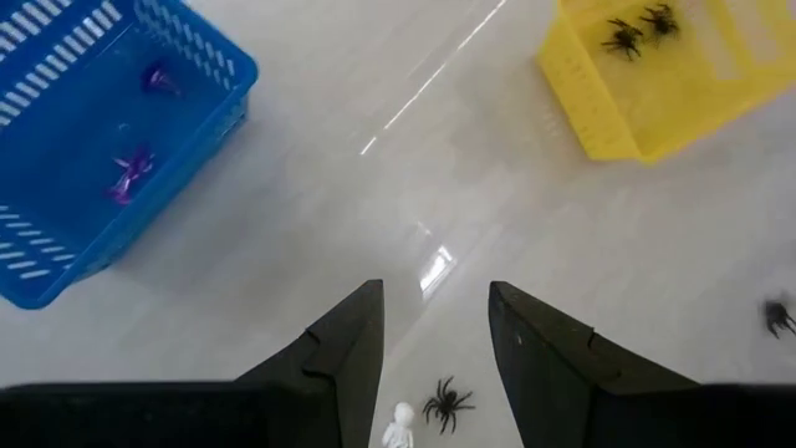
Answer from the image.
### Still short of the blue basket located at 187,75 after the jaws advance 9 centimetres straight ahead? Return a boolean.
true

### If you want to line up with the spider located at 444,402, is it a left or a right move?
Going by the photo, right.

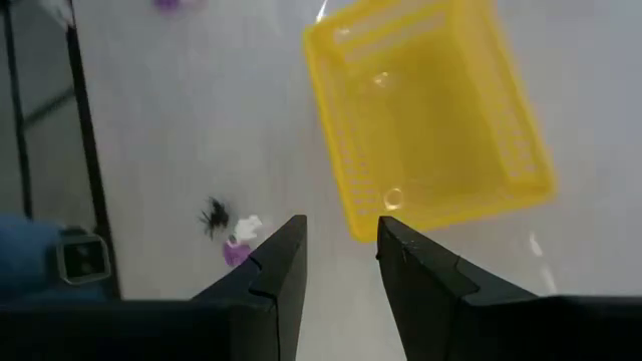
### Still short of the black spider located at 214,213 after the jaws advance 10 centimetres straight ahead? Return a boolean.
true

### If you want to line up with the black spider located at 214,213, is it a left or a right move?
Going by the photo, left.

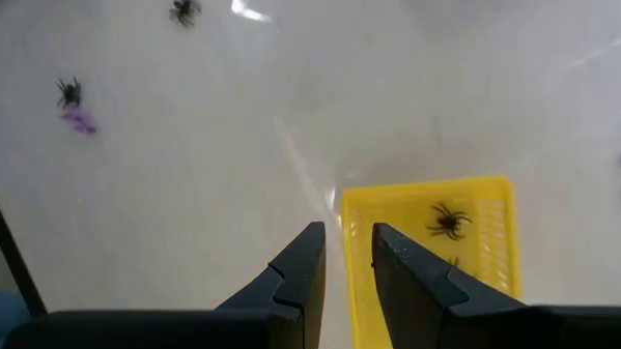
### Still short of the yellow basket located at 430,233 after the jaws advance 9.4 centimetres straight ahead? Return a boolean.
true

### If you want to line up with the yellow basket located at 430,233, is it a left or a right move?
Going by the photo, right.

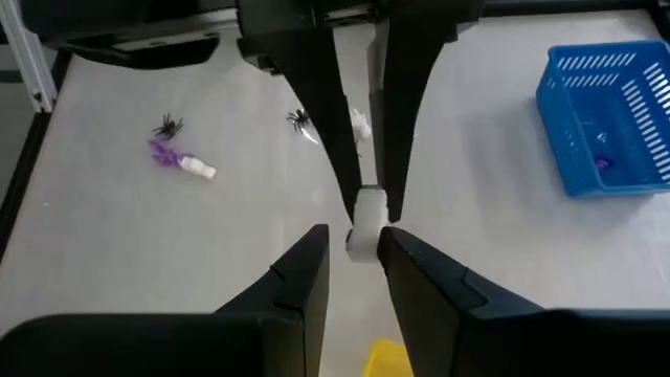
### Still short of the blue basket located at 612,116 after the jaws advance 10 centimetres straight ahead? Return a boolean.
true

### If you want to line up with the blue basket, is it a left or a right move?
Going by the photo, right.

